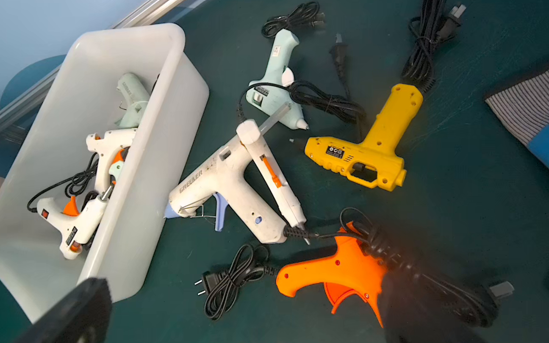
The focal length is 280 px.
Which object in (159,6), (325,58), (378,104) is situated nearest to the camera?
(378,104)

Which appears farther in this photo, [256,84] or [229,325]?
[256,84]

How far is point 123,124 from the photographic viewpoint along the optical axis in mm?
503

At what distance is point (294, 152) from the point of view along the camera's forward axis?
393mm

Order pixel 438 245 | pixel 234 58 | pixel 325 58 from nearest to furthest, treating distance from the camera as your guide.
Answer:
pixel 438 245 → pixel 325 58 → pixel 234 58

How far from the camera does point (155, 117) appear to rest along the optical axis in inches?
13.86

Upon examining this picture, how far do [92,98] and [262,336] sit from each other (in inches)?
19.87

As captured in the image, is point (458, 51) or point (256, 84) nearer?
point (458, 51)

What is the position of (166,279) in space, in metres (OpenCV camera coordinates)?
(-0.160, 0.145, 0.418)

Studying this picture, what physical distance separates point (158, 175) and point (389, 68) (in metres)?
0.342

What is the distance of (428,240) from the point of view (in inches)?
12.51

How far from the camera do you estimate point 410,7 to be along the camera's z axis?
0.385m

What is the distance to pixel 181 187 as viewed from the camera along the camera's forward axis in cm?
39.4

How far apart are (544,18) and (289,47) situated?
276 mm

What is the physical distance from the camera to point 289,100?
39.5 centimetres

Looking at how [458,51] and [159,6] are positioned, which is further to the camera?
[159,6]

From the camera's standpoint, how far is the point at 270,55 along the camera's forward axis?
41.0cm

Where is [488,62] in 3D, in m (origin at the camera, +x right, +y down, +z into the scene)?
(0.233, -0.115, 0.336)

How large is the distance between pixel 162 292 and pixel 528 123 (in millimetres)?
466

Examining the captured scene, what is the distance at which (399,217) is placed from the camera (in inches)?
13.05

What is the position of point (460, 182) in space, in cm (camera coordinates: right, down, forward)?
(18.5, 0.7, 32.0)

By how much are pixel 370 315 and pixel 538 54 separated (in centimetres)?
30.5

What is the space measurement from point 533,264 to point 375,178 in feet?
0.447
